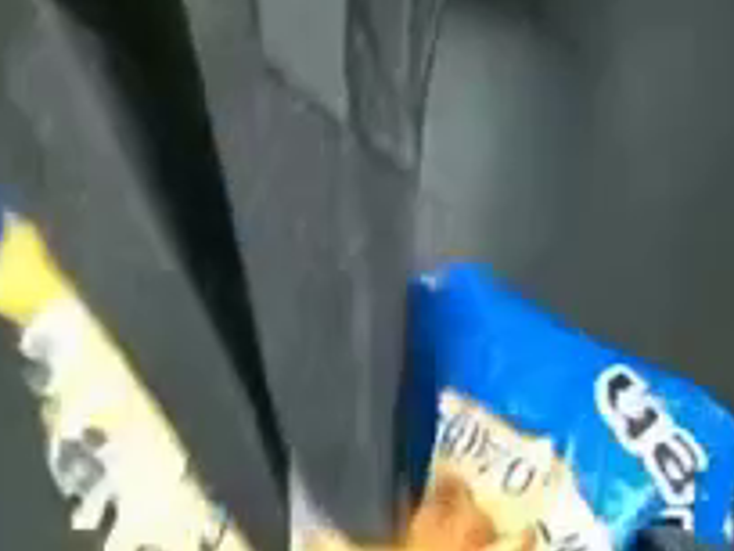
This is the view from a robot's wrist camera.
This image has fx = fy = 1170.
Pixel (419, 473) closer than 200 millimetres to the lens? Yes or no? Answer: Yes.
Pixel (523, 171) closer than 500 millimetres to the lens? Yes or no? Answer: Yes.
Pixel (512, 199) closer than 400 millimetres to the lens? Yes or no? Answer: Yes.
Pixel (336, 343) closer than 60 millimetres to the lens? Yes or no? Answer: No.
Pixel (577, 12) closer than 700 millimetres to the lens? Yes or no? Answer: Yes.
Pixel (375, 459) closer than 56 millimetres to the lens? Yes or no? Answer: No.
